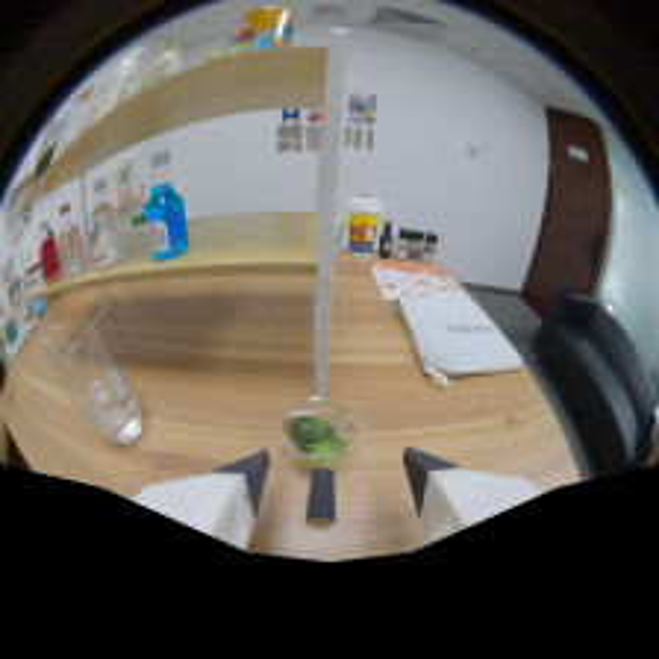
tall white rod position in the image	(322,236)
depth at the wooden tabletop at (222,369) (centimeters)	30
